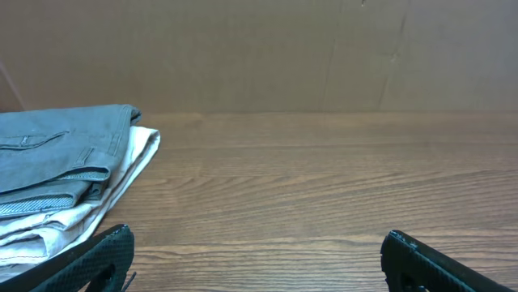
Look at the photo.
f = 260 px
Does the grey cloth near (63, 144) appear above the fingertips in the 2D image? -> yes
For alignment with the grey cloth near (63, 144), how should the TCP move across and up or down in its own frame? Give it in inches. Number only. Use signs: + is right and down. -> [-10, 3]
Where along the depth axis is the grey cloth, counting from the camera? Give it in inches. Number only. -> 13
